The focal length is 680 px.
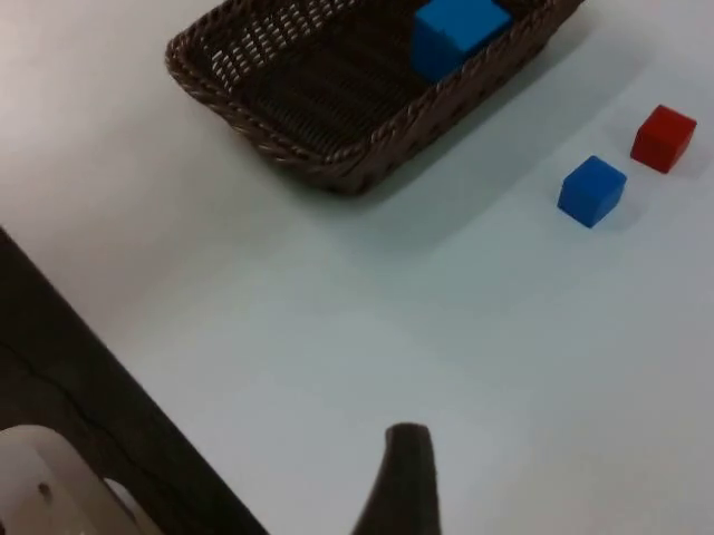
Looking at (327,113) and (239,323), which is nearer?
(239,323)

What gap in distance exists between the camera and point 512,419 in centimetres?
37.3

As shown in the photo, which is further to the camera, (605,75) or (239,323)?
(605,75)

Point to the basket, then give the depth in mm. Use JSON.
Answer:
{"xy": [325, 167], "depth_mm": 409}

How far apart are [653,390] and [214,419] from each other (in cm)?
24.5

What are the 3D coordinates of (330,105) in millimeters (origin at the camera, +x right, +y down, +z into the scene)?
(-19, -139, 523)

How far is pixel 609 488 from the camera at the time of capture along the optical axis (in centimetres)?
34.6

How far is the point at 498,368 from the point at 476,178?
6.21 inches

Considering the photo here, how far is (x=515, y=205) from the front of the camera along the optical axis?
47.2 cm

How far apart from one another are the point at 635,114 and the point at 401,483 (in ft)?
1.626

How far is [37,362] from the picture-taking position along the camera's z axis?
1267mm

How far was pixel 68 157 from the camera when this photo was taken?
1.735 ft

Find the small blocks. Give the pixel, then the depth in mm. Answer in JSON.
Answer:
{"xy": [591, 190], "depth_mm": 438}

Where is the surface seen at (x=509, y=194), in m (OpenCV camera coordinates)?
(0.108, -0.065, 0.479)

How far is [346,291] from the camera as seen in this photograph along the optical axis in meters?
0.436

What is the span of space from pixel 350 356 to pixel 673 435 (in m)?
0.180

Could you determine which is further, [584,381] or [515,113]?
[515,113]

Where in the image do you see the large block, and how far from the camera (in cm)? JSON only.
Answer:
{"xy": [457, 33], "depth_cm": 47.5}

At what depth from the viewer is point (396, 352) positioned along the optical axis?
405 millimetres

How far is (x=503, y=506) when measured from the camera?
0.344 meters
